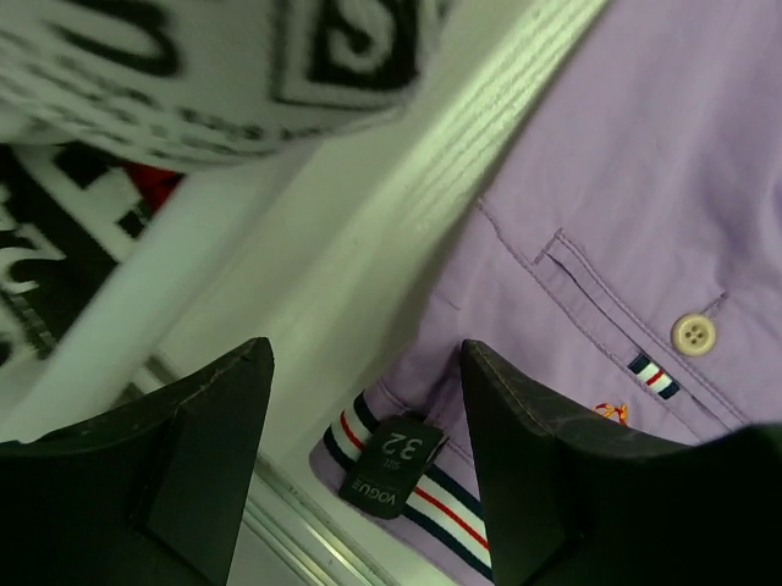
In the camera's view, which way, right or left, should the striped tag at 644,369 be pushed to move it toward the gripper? Left
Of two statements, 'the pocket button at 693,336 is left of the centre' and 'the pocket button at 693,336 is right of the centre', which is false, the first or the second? The first
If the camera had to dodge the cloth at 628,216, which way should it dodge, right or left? Left
